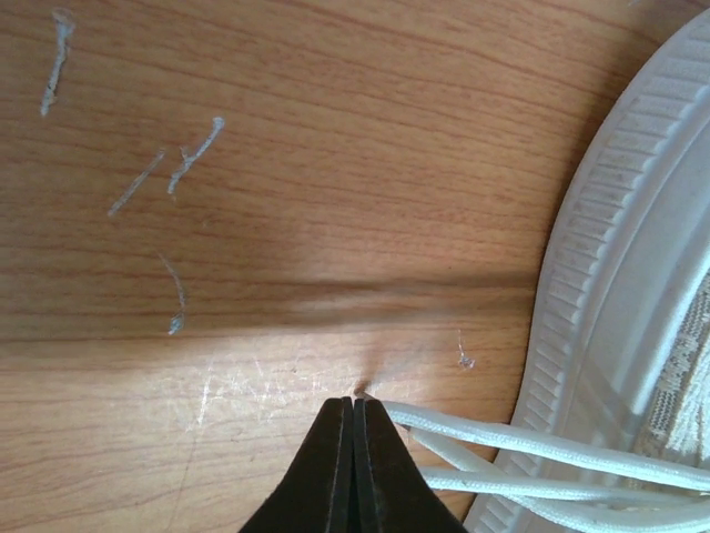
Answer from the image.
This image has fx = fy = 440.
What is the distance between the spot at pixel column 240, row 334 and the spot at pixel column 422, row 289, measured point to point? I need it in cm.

5

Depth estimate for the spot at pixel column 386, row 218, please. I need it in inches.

5

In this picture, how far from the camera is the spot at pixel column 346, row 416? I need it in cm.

8

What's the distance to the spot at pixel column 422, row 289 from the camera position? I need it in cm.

13

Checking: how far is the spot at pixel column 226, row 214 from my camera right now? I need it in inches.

4

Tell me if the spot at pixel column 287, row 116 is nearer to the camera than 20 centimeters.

Yes.

